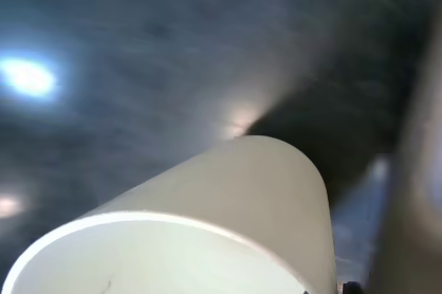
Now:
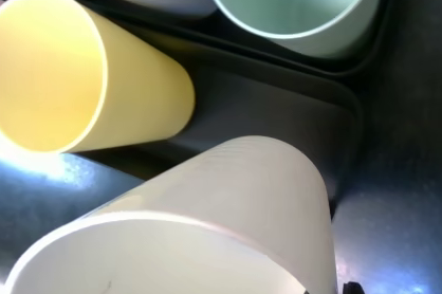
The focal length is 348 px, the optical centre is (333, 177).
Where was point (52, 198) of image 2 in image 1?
out of view
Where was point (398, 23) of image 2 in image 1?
out of view
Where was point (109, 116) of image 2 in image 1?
out of view
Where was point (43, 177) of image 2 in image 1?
out of view
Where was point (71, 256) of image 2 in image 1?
on the gripper
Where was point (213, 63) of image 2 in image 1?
out of view
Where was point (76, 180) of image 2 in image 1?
out of view
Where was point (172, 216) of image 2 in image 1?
on the gripper
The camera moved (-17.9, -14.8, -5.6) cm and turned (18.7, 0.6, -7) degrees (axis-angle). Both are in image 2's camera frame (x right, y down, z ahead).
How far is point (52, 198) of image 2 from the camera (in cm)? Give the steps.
Match in image 1: out of view, so can't triangulate
Depth ~ 26.3 cm
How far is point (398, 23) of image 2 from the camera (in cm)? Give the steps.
Match in image 1: out of view, so can't triangulate
Depth ~ 20.9 cm
